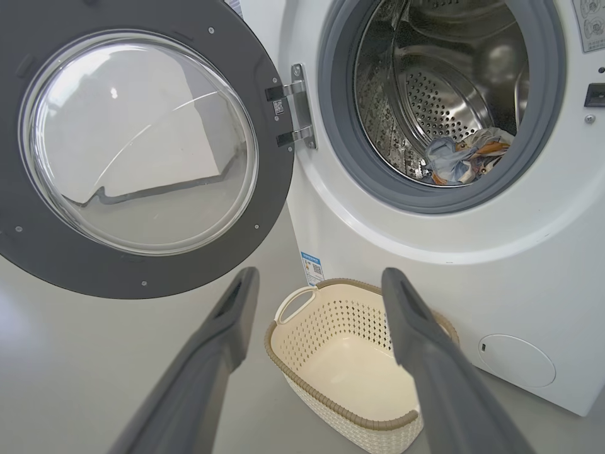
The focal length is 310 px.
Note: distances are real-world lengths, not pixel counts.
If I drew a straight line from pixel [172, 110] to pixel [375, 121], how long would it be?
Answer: 42.9 centimeters.
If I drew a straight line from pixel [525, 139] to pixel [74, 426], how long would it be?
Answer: 88.7 centimeters.
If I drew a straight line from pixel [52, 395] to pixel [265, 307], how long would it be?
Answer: 50.3 centimeters.
